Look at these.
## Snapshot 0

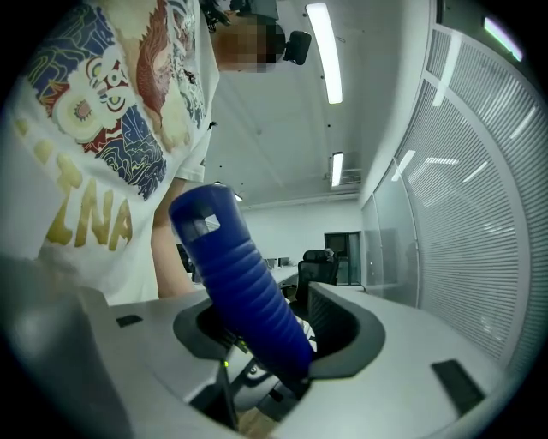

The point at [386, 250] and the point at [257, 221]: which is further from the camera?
point at [257, 221]
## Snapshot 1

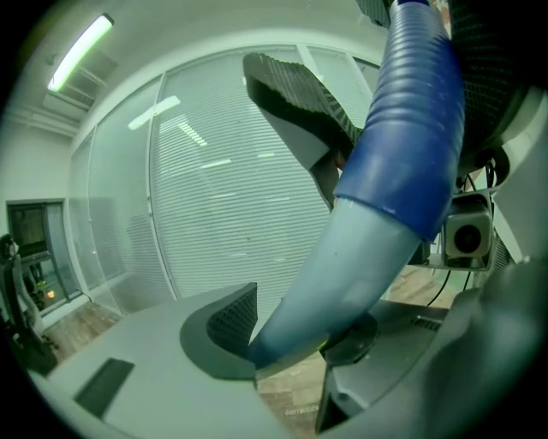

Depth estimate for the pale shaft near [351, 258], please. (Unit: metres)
0.06
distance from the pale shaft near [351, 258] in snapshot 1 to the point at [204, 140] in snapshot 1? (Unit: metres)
0.96
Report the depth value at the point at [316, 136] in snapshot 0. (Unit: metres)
2.89
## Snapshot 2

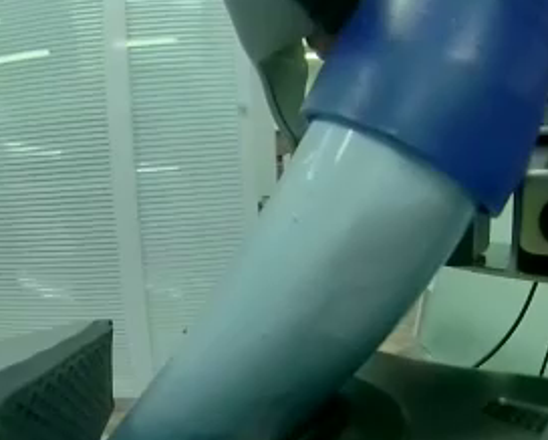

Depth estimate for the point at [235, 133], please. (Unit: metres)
1.13
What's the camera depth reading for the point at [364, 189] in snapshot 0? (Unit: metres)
3.38
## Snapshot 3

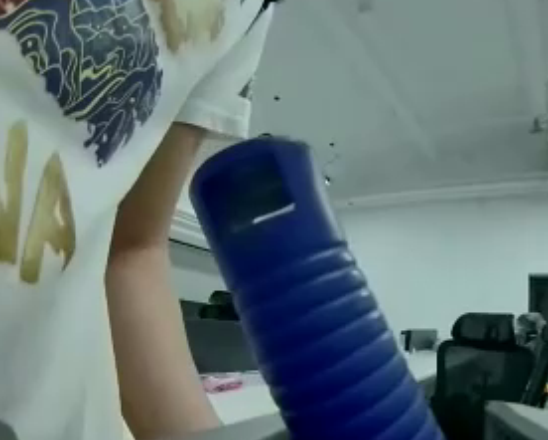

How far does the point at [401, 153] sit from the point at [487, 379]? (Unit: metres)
3.98
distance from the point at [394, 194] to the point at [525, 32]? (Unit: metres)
2.99
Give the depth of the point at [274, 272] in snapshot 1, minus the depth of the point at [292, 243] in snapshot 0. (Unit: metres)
-3.77
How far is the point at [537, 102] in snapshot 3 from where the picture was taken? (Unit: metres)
2.55
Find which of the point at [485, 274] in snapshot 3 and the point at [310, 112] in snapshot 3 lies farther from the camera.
point at [310, 112] in snapshot 3
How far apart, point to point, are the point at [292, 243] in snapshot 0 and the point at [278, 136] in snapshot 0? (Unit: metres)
3.44
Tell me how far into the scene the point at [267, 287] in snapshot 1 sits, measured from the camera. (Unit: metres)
0.81
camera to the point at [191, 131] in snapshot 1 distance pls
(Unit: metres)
0.67
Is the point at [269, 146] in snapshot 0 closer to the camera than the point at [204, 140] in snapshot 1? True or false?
false
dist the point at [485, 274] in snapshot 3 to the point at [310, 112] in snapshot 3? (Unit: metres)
3.28
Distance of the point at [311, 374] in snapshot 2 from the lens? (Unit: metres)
0.08
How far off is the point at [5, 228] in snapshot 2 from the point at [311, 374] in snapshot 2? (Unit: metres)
1.33
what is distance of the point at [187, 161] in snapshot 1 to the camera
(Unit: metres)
0.69
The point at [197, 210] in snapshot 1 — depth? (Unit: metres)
0.73
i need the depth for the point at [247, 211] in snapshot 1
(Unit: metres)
0.75
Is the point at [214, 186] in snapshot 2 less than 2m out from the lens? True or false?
true
